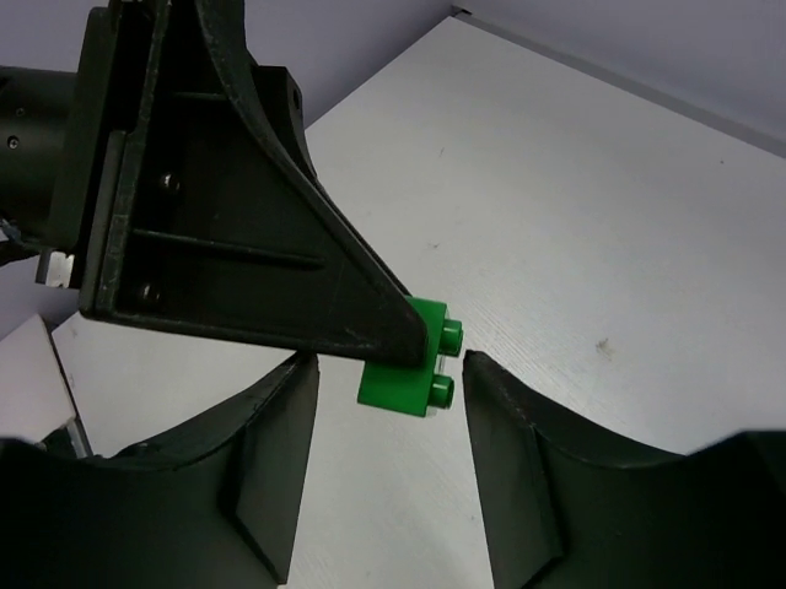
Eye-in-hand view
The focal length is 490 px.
Prompt: Could you tell me how far to the left or right the green lego at pixel column 410, row 392 is from the fingers? [mm] No need to be exact. Answer in a sentence.
Response: Measured sideways from the fingers, the position of the green lego at pixel column 410, row 392 is 6 mm to the right.

